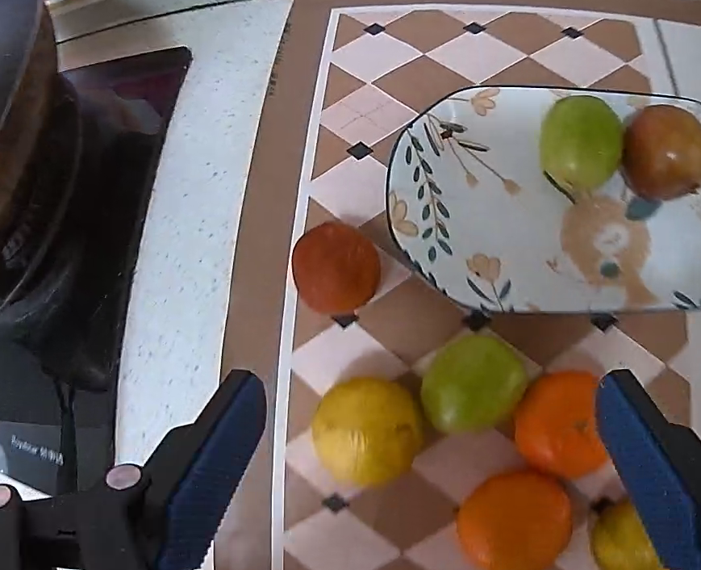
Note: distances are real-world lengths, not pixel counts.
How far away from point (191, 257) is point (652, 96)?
1.168ft

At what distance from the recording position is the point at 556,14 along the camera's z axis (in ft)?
1.14

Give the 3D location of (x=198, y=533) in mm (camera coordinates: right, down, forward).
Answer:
(-30, 46, 82)

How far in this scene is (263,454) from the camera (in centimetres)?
30.8

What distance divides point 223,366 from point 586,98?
294 mm

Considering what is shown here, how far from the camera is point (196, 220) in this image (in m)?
0.36

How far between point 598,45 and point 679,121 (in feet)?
0.44

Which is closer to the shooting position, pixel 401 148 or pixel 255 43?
pixel 401 148

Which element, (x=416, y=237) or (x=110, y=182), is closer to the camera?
(x=416, y=237)

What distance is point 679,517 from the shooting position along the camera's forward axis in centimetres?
6.4

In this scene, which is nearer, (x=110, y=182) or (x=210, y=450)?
(x=210, y=450)

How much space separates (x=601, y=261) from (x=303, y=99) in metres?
0.25

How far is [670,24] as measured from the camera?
1.064 ft

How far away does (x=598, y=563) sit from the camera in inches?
8.98

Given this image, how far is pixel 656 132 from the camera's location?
244mm

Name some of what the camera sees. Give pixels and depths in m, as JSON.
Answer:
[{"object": "green apple", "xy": [580, 141], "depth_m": 0.259}, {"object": "dark orange fruit", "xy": [336, 266], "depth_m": 0.277}, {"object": "floral plate", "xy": [481, 257], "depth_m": 0.302}, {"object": "yellow citrus", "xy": [369, 430], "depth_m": 0.243}, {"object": "green fruit", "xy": [475, 383], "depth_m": 0.247}, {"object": "russet apple", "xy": [669, 152], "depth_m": 0.241}]

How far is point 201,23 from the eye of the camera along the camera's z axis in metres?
0.42

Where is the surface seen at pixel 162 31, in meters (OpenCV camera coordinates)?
(-0.200, -0.246, 0.427)
